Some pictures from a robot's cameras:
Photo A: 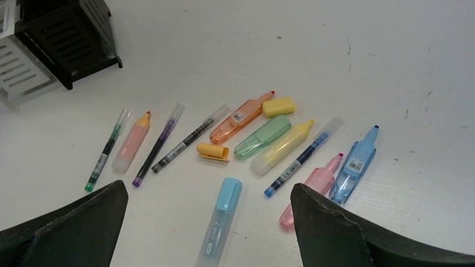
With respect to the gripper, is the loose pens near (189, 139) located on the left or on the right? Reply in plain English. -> With respect to the fingers, the loose pens near (189, 139) is located on the left.
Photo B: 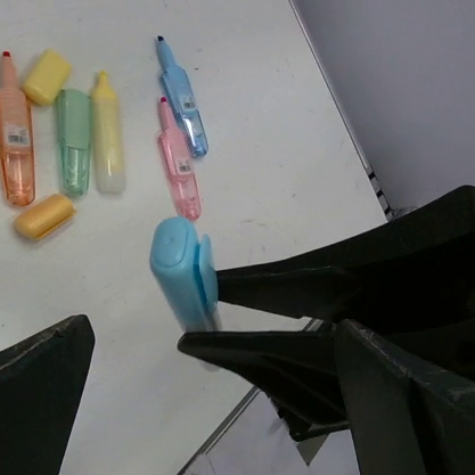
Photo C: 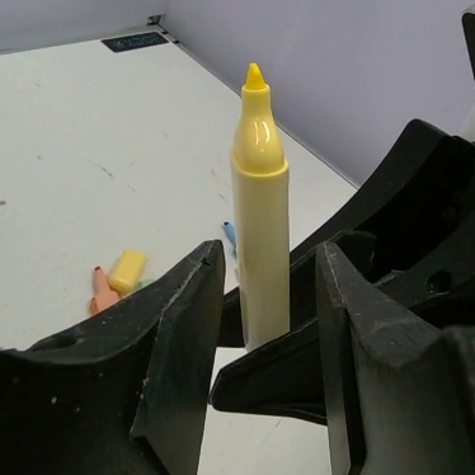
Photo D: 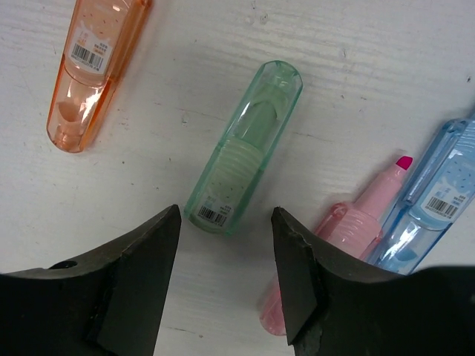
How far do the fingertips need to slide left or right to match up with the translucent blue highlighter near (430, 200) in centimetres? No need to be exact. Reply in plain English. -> The side-to-side move that centers the gripper on the translucent blue highlighter near (430, 200) is 9 cm to the right.
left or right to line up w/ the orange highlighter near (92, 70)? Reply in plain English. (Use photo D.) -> In the photo, the orange highlighter near (92, 70) is found to the left of the gripper.
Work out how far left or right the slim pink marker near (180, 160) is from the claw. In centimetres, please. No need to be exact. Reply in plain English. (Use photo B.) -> The side-to-side move that centers the gripper on the slim pink marker near (180, 160) is 4 cm to the left.
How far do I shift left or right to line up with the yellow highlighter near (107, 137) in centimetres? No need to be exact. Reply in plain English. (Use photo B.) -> The side offset from the fingertips to the yellow highlighter near (107, 137) works out to 10 cm to the left.
